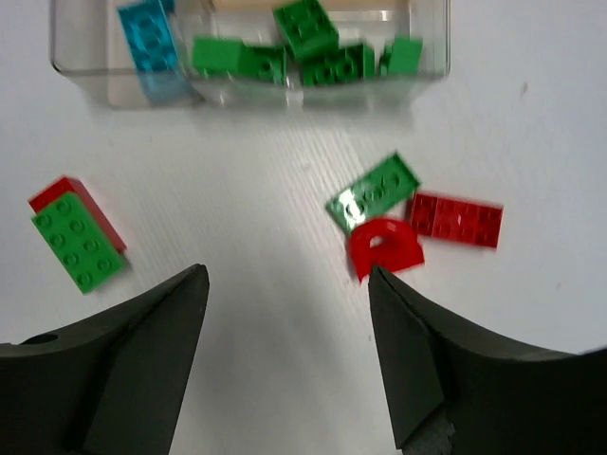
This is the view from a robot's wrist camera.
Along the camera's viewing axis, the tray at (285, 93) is 24.9 cm out.
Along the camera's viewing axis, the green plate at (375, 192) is 27.2 cm out.
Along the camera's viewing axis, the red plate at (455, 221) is 25.8 cm out.
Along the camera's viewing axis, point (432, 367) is 7.8 cm out.
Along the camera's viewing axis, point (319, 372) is 27.3 cm out.
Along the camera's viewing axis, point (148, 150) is 27.8 cm out.
